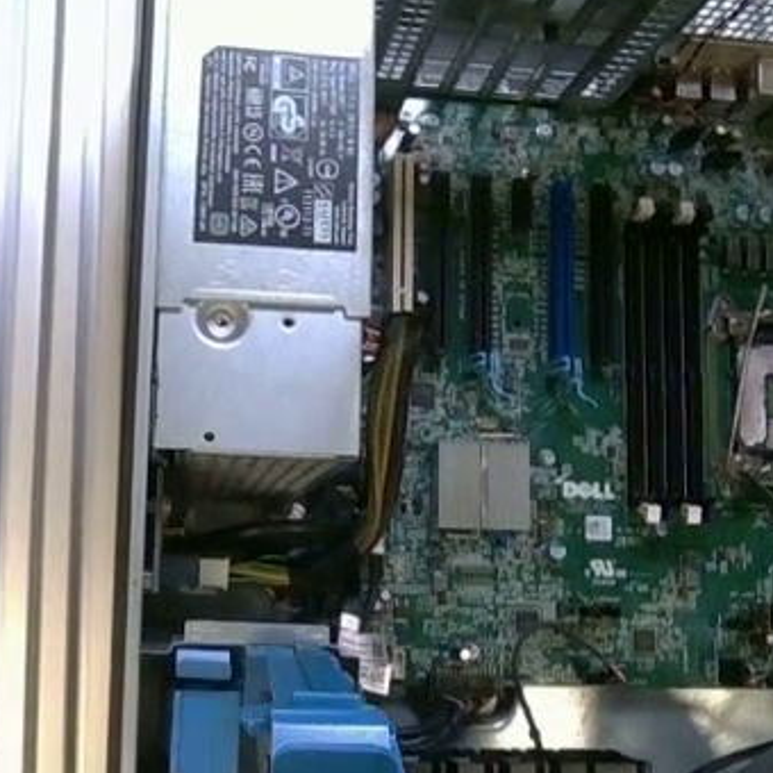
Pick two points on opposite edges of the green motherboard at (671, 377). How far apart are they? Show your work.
Actual span ~ 28.4 cm
Opposite edges: (663, 686), (678, 115)
Span in the image = sqrt((678 - 663)**2 + (686 - 115)**2) = 571 px
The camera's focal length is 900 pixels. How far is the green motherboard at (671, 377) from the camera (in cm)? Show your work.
Depth = focal length * actual span / span in the image = 900 * 28.4 / 571 = 44.8 cm
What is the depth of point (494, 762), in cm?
33.9
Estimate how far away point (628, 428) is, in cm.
43.0
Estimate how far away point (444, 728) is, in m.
0.407
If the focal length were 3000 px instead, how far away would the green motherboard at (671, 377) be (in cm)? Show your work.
Depth = focal length * actual span / span in the image = 3000 * 28.4 / 571 = 149.2 cm
